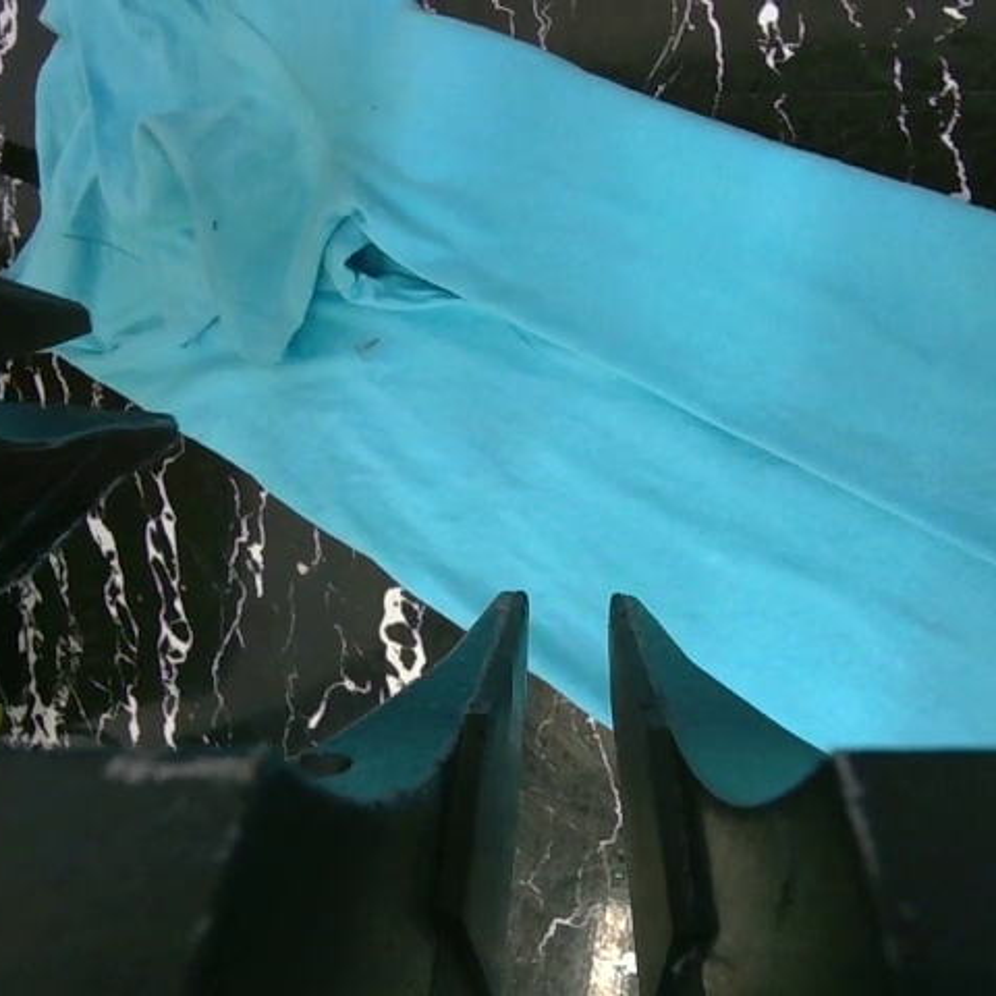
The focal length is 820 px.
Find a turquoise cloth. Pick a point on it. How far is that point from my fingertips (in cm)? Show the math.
Where the fingertips would meet: at (565, 612), depth ≈ 14.9 cm
Turquoise cloth: at (569, 341), depth ≈ 28.5 cm
Forward = object depth - fingertip depth = 28.5 - 14.9 = 13.6 cm
Right of the fingertips ≈ 0.0 cm
Down from the fingertips ≈ -7.7 cm
Distance = sqrt(forward^2 + right^2 + down^2) = sqrt(13.6^2 + 0.0^2 + (-7.7)^2) = 15.6 cm
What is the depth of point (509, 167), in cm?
28.7
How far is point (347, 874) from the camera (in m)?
0.04
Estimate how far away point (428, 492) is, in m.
0.33
